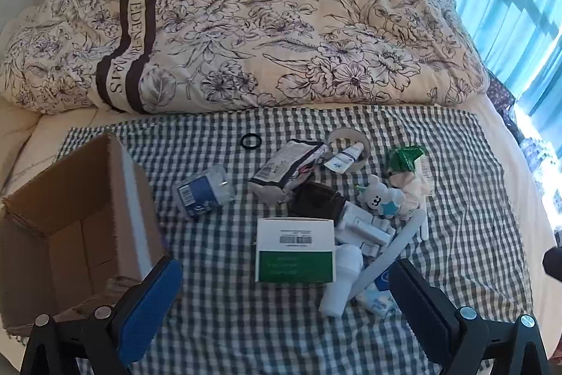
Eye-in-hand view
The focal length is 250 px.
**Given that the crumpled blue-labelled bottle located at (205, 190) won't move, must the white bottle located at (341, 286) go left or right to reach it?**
left

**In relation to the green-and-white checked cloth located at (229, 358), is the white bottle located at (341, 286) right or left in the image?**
right

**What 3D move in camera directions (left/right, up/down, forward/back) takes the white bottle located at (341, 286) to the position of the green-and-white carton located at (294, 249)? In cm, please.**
6.0 centimetres to the left, then 5.6 centimetres up, then 2.5 centimetres back

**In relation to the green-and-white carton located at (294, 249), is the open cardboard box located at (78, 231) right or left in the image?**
left

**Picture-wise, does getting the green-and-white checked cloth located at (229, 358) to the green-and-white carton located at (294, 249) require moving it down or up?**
up

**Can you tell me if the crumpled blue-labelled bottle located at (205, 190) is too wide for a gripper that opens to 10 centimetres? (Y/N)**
N

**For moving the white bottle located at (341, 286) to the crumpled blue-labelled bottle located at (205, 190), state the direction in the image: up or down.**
up

